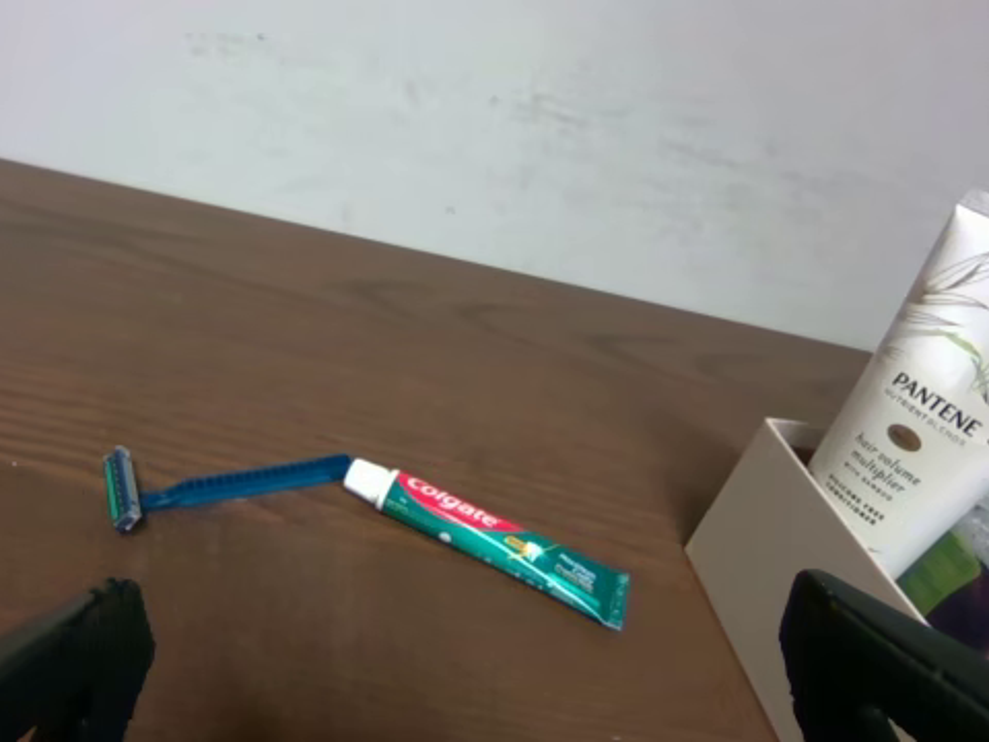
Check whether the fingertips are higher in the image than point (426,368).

no

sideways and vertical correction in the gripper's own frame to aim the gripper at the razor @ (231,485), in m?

0.106 left, 0.119 down

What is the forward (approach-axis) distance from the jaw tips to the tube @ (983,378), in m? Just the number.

0.140

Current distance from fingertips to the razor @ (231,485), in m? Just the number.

0.252

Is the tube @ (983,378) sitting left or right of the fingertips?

right

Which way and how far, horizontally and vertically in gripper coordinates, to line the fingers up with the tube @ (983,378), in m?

0.189 right, 0.033 down

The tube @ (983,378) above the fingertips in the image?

yes

